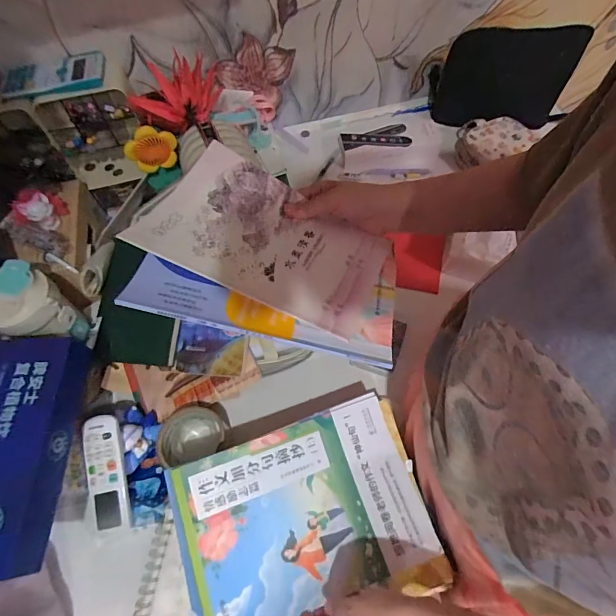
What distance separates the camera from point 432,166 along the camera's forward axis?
0.766m

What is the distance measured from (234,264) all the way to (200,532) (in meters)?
0.298

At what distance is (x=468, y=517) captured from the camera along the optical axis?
13.01 inches

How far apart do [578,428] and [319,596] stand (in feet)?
1.118

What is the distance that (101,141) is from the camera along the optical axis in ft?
2.143

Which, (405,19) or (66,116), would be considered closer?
(66,116)

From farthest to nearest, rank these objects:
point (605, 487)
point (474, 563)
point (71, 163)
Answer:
1. point (71, 163)
2. point (474, 563)
3. point (605, 487)

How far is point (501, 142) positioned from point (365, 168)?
0.864ft

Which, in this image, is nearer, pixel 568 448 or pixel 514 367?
pixel 568 448

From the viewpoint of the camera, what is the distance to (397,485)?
467mm

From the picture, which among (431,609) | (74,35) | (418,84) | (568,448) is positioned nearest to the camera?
(568,448)

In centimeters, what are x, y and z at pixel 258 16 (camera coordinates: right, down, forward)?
(-8.3, -49.1, 64.5)

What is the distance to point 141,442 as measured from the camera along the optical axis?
527mm

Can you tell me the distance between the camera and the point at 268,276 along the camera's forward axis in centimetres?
39.2

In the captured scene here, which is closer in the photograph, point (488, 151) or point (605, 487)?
point (605, 487)

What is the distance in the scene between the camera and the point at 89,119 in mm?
630

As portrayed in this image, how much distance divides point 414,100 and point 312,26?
287 mm

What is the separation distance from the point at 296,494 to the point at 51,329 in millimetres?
404

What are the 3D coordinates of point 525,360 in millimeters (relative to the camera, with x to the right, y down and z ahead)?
(141, 34, 248)

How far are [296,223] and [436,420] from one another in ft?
0.854

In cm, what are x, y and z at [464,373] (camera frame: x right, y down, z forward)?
(13.3, 5.6, 32.6)

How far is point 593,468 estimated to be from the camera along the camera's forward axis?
20.2 centimetres

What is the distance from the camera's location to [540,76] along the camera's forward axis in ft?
2.346
